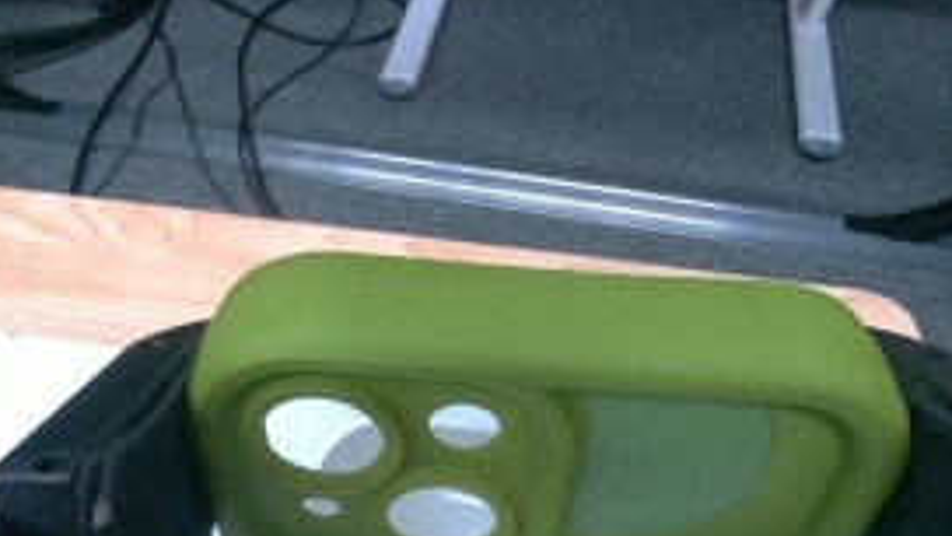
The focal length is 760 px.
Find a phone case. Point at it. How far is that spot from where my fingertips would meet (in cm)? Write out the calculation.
Where the fingertips would meet: pixel (506, 368), depth ≈ 11.2 cm
Phone case: pixel (554, 467), depth ≈ 7.6 cm
Forward = object depth − fingertip depth = 7.6 − 11.2 = -3.6 cm
Right of the fingertips ≈ 0.2 cm
Down from the fingertips ≈ 0.8 cm
Distance = √(forward² + right² + down²) = √((-3.6)² + 0.2² + 0.8²) = 3.7 cm
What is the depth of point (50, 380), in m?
0.31
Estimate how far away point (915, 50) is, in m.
1.49
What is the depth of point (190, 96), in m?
1.39
